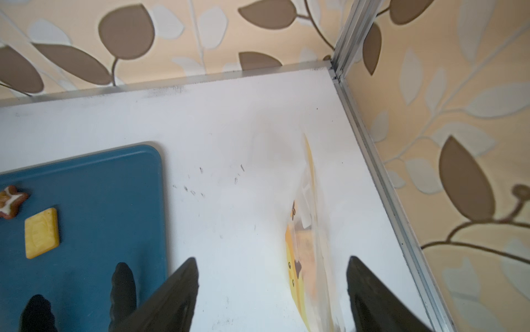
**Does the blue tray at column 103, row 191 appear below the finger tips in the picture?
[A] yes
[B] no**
B

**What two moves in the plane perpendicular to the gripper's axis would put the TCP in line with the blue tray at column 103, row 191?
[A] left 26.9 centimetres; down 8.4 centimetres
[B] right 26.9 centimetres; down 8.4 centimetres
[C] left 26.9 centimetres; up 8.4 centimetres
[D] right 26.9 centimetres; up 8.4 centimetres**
A

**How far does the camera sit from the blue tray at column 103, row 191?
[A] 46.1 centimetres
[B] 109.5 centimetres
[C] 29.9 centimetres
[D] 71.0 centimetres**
C

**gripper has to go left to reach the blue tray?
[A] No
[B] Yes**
B

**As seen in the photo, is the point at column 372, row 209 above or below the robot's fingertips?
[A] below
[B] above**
B

